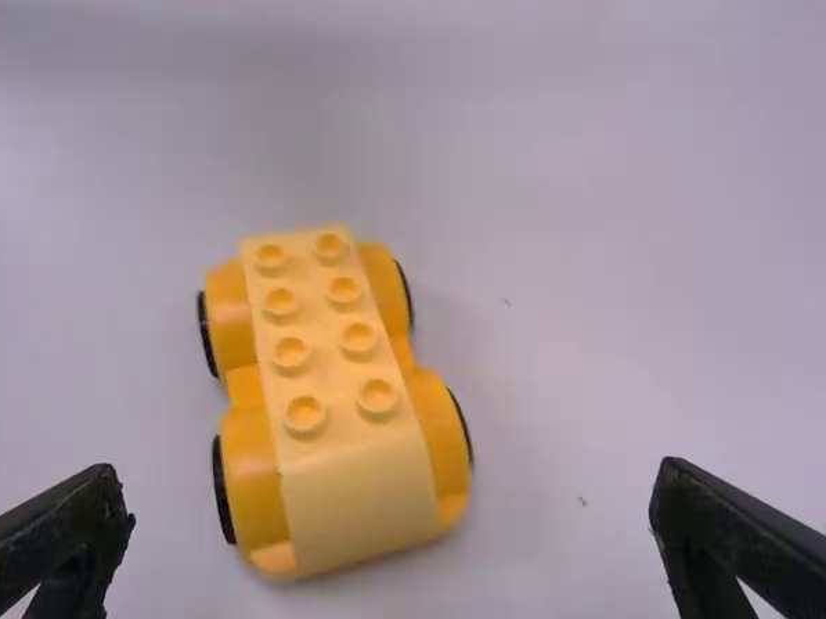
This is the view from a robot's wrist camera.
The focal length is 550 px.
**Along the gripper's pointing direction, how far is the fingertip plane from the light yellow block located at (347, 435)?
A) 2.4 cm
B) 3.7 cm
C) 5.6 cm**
A

